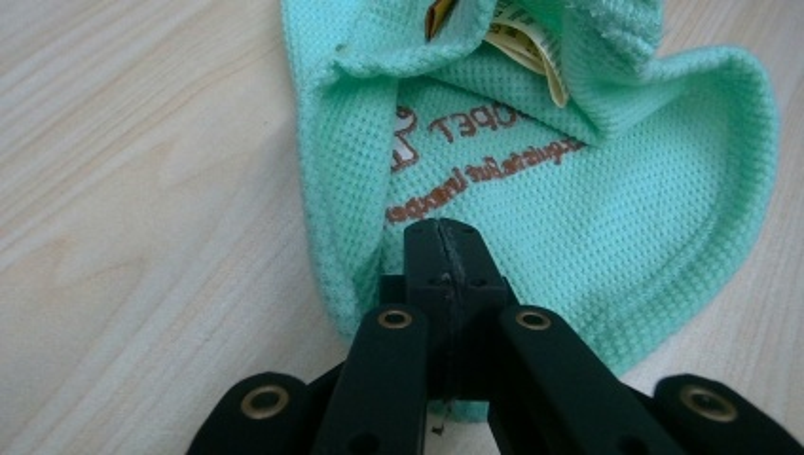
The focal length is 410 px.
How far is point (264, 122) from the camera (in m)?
0.129
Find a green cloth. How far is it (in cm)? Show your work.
Pixel: (569, 190)
Edge pixels: (304, 187), (772, 187)
Size in the image = 772 - 304 = 468 px
Actual size ≈ 11.7 cm
Distance from the camera = focal length × actual size / size in the image = 410 × 11.7 / 468 = 10.2 cm
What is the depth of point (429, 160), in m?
0.107
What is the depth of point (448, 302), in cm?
7.7
